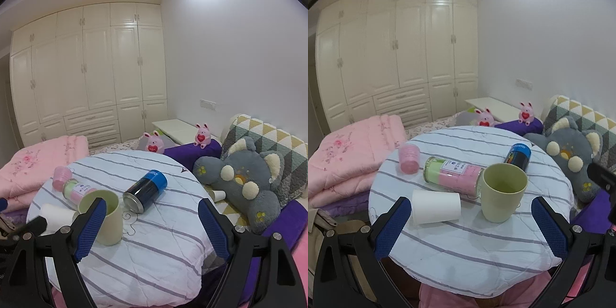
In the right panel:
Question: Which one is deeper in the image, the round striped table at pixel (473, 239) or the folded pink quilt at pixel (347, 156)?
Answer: folded pink quilt

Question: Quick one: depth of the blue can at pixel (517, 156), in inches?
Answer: 13.2

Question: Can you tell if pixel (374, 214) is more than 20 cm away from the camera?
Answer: Yes.

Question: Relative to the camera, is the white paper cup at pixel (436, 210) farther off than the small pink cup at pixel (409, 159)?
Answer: No.

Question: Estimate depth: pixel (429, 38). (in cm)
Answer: 145.3

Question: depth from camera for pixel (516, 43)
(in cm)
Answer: 114.9

